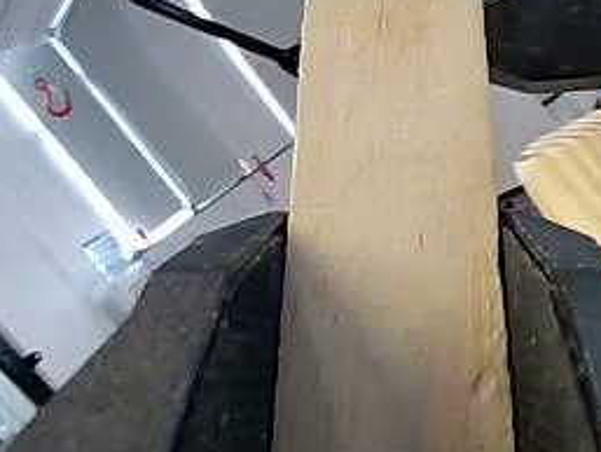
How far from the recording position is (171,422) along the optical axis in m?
0.06

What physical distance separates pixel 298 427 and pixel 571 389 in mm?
31

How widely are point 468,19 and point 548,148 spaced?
13.0 cm

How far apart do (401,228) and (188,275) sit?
26 mm

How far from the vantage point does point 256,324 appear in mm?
74

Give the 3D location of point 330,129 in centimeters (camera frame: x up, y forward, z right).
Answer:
(1.2, 9.0, 0.4)

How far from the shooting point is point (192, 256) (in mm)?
76

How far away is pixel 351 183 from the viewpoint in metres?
0.09

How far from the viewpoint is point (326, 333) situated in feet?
0.26

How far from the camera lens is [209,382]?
6.2 centimetres

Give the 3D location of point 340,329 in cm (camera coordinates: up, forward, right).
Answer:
(-1.1, 7.9, 0.5)

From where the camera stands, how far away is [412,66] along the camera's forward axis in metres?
0.09

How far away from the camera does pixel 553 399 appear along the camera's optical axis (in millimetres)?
61

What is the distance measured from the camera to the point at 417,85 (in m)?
0.09

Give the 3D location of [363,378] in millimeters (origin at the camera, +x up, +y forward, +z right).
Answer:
(-16, 77, 7)
